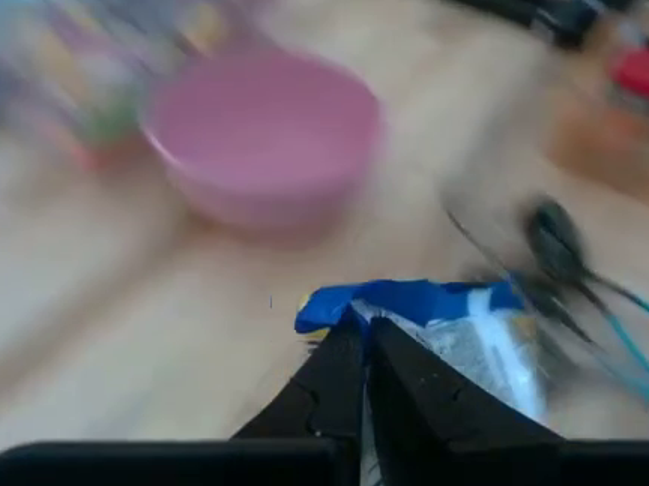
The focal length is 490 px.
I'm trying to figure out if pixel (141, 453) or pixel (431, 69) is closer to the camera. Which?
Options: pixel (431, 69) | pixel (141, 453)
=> pixel (141, 453)
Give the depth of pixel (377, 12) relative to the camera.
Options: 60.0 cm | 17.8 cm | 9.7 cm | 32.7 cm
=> 60.0 cm
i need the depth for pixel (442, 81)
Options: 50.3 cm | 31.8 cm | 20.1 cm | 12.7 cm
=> 50.3 cm
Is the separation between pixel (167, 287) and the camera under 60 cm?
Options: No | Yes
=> Yes
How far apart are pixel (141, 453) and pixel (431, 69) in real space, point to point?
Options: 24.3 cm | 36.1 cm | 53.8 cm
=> 53.8 cm
